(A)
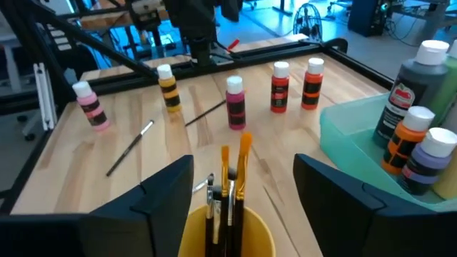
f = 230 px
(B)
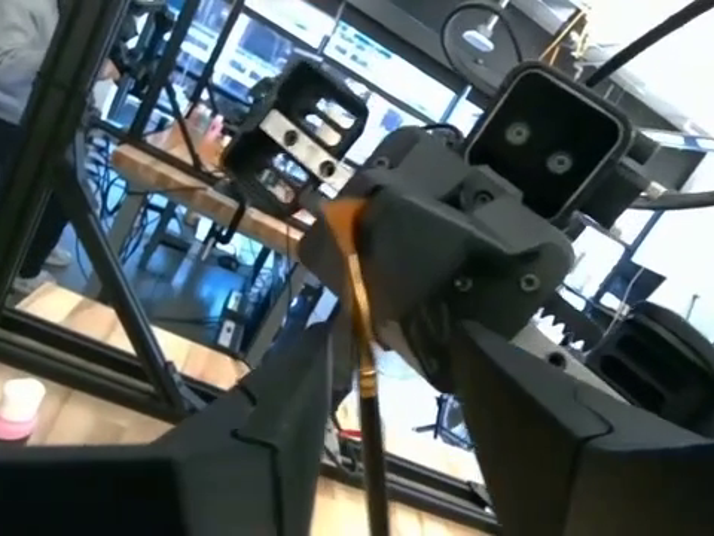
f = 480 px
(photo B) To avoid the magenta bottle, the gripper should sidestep right.
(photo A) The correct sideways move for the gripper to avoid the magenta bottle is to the right.
